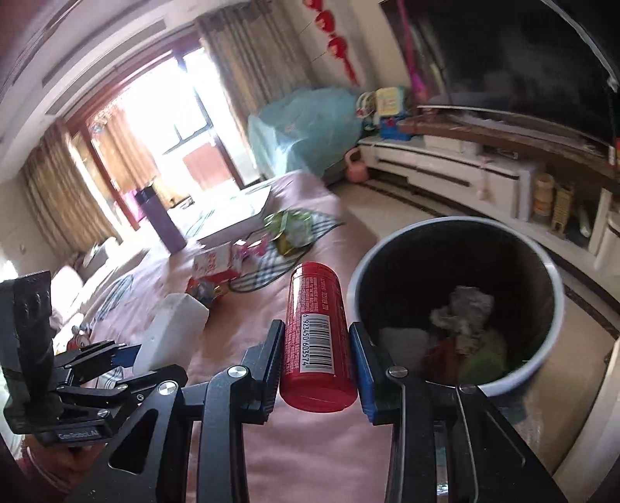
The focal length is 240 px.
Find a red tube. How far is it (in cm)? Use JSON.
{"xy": [317, 381], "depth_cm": 8.2}
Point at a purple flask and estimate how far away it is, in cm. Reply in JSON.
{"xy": [171, 236], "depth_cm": 53.9}
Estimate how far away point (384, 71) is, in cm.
122.9
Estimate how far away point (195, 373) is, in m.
0.233
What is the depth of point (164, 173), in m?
3.043
